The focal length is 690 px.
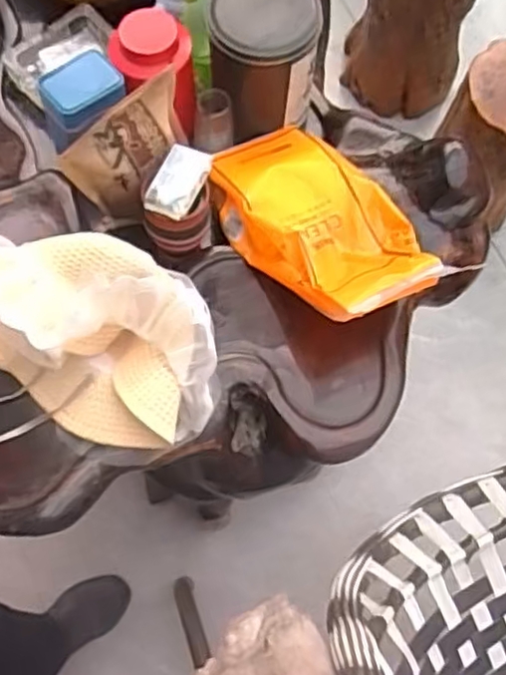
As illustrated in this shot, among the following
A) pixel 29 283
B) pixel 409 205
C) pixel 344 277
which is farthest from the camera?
pixel 409 205

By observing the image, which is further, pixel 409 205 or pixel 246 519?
pixel 246 519

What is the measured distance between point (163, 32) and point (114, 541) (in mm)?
879

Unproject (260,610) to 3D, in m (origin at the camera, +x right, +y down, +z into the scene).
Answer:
(0.007, 0.247, 0.597)

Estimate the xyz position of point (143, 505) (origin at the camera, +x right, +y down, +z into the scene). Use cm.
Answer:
(-21.2, 32.7, 129.8)

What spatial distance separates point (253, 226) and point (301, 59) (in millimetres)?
193

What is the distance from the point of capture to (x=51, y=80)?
0.83 metres

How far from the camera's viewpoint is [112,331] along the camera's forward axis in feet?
2.37

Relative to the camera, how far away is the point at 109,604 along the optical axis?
1196 mm

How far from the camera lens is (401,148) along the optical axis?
0.91m

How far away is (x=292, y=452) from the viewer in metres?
0.78

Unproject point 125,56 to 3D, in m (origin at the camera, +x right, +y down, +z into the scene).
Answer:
(-0.153, -0.328, 0.842)

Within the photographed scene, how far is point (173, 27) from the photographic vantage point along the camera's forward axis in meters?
0.83

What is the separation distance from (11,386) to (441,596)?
1.757ft

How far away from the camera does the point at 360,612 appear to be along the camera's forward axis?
0.67 metres

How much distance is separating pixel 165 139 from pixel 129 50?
0.14m

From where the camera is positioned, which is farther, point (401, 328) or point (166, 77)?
point (401, 328)

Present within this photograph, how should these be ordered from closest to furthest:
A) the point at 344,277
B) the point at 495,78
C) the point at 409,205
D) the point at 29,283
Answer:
the point at 29,283
the point at 344,277
the point at 409,205
the point at 495,78

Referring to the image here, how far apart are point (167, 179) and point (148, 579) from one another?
80.7 centimetres

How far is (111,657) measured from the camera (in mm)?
1215

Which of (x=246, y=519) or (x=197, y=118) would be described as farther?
(x=246, y=519)

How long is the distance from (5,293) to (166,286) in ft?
0.52

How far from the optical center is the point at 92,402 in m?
0.71
